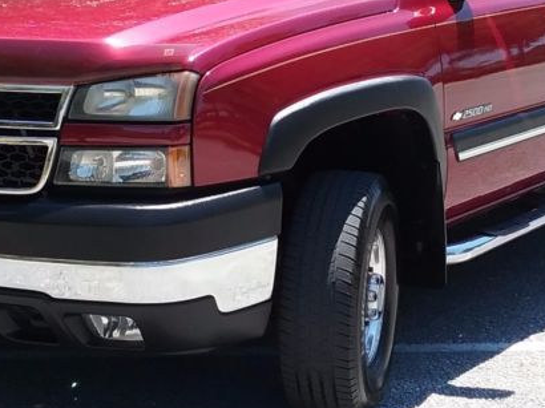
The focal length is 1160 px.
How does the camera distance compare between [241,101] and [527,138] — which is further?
[527,138]

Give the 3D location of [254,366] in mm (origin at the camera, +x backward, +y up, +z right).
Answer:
(-4479, -620, -69)

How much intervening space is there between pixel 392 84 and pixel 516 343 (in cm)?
144

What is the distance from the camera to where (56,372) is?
4.43 m

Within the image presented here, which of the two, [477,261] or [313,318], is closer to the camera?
[313,318]

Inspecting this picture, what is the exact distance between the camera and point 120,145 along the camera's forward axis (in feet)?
10.5

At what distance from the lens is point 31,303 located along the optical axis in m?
3.28

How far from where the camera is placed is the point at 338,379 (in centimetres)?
366

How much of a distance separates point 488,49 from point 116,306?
195 cm

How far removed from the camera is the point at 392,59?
12.7 ft

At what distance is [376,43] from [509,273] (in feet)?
7.52

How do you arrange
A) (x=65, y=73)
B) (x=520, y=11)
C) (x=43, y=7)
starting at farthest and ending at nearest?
1. (x=520, y=11)
2. (x=43, y=7)
3. (x=65, y=73)

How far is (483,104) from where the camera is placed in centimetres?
442

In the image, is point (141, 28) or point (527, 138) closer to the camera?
point (141, 28)

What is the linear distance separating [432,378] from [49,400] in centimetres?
140

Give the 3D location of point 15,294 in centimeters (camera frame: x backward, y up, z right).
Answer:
(-328, -25, -73)

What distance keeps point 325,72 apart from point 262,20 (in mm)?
258

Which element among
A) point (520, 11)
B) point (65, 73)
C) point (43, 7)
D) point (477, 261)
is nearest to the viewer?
point (65, 73)

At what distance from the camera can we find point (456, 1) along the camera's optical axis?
4.30 meters

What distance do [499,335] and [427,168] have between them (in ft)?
3.40

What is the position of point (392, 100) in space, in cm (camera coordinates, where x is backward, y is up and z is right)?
(-381, 34, 40)

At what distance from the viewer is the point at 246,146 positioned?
3312mm

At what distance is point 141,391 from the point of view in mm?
4236
